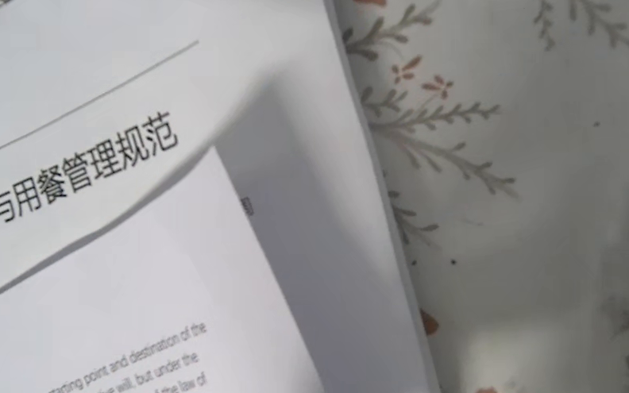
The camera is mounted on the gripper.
The distance separating the surface at [248, 254] and the tablecloth @ [537, 4] is roughly 8 centimeters.
Comparing the tablecloth @ [537, 4] and the surface at [228, 179], the more distant object is the surface at [228, 179].
A straight line from the surface at [200, 13] to the surface at [507, 63] would be 7 centimeters long.
Seen from the camera, the surface at [458, 269] lies at a depth of 11 centimeters.
Along the camera's viewing axis, the surface at [507, 63] is 11 centimeters out.
Of the surface at [444, 59] and the surface at [45, 132], the one with the larger depth is the surface at [45, 132].
